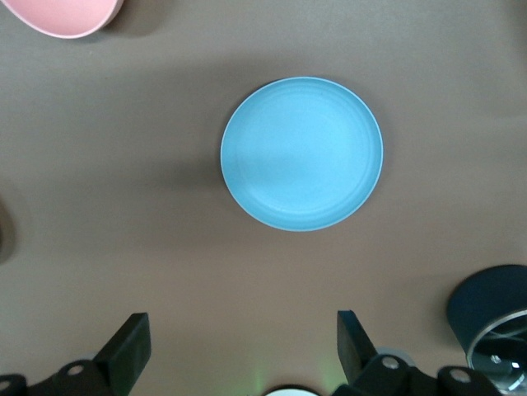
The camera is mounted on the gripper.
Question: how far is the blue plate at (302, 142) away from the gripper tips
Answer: 10.9 in in a straight line.

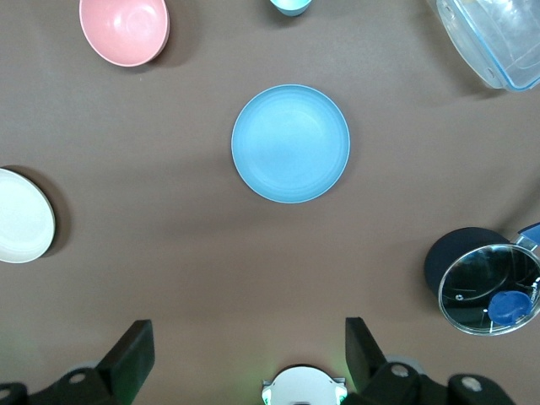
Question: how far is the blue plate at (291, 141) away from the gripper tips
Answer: 17.1 in in a straight line.

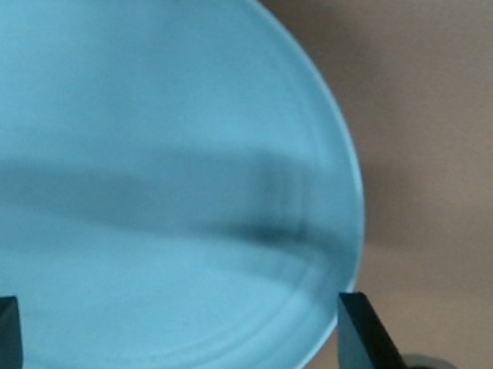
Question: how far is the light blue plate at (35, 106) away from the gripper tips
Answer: 3.2 in in a straight line.

